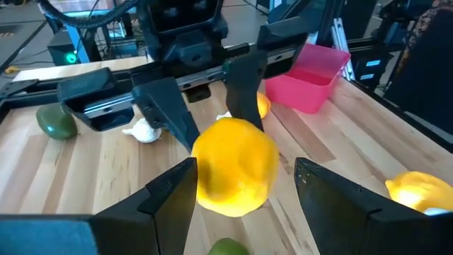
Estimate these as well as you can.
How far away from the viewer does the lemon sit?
Around 10.9 centimeters.
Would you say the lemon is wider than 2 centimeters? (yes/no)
Yes.
